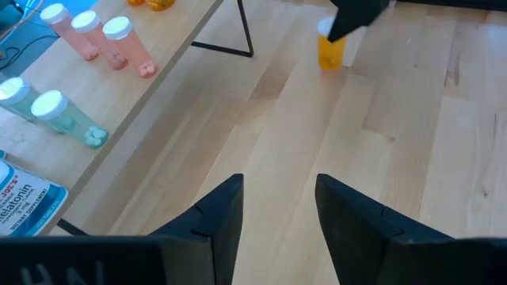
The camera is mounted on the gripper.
Operator: Is the white cap located at (50, 104) on the left or right of the gripper as seen in the photo?
Robot: Left.
Operator: What two moves in the plane at right angles to the fingers would put the TCP in line with the orange bottle located at (331, 50), in inches?
Robot: Right: 4.2in and up: 2.3in.
Operator: In the gripper frame, how far must I translate up or down so I'm aligned with the white cap located at (50, 104), in inches?
Robot: Up: 0.6in.
Operator: Advance the TCP 9in along its approach direction: would it remain short of the white cap located at (50, 104)? Write 1 for yes and 0 for no.
Robot: 0
Operator: If the hand keeps moving straight where it points, how far until the fingertips are level with the orange bottle located at (331, 50), in inches?
Robot: Around 13.0in.
